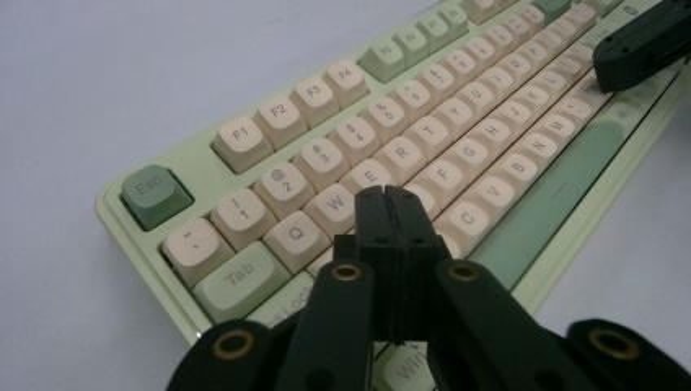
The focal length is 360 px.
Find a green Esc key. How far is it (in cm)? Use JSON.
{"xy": [157, 197], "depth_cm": 12.2}
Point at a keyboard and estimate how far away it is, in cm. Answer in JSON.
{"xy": [462, 113], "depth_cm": 16.5}
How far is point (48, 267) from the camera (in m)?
0.144
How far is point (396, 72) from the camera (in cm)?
17.9
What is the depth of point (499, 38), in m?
0.196
